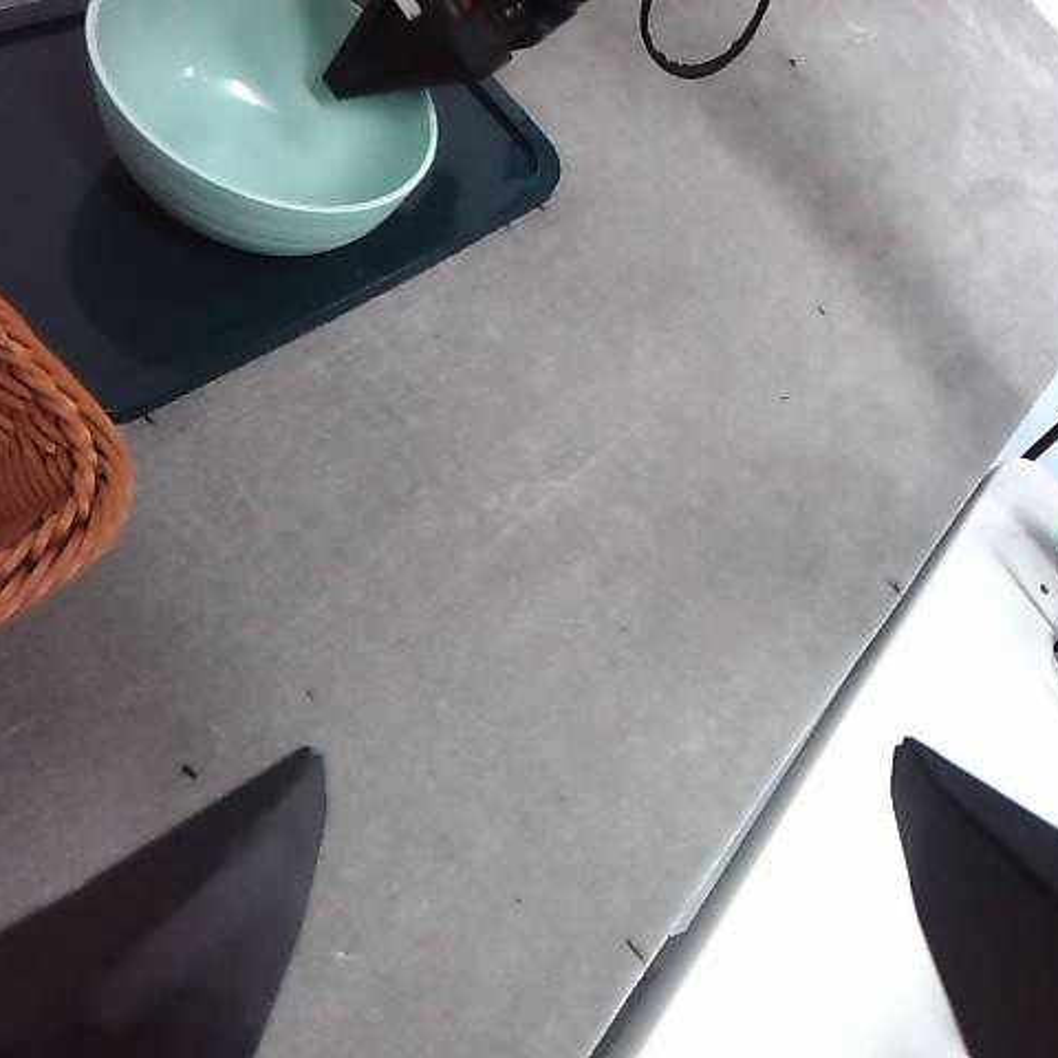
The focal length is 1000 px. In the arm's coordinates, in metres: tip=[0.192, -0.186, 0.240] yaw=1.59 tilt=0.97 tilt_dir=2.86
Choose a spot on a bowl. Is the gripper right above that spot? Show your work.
Bowl: at (225, 122)
Spot straight below the gripper: (320, 995)
Gap right in the image ≈ -0.087 m
Gap up in the image ≈ 0.317 m
Image right, in the arm's axes = (cos(yaw), sin(yaw)) = (cos(1.59), sin(1.59)) = (-0.019, 1.000)
Image up, in the arm's axes = (-sin(yaw), cos(yaw)) = (-1.000, -0.019)
Move = gap right × image right + gap up × image up = -0.087 × (-0.019, 1.000) + 0.317 × (-1.000, -0.019) = (-0.315, -0.093) m
Goal = tip + move = (0.192, -0.186) + (-0.315, -0.093) = (-0.123, -0.279) m
Length of the move = √((-0.315)² + (-0.093)²) = 0.328 m
Lined up (within 0.02 m)? 0.328 ≥ 0.02, so no
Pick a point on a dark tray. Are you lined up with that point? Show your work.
Dark tray: at (150, 309)
Spot straight below the gripper: (320, 995)
Gap right in the image ≈ -0.094 m
Gap up in the image ≈ 0.218 m
Image right, in the arm's axes = (cos(yaw), sin(yaw)) = (cos(1.59), sin(1.59)) = (-0.019, 1.000)
Image up, in the arm's axes = (-sin(yaw), cos(yaw)) = (-1.000, -0.019)
Move = gap right × image right + gap up × image up = -0.094 × (-0.019, 1.000) + 0.218 × (-1.000, -0.019) = (-0.216, -0.098) m
Goal = tip + move = (0.192, -0.186) + (-0.216, -0.098) = (-0.024, -0.284) m
Length of the move = √((-0.216)² + (-0.098)²) = 0.237 m
Lined up (within 0.02 m)? 0.237 ≥ 0.02, so no
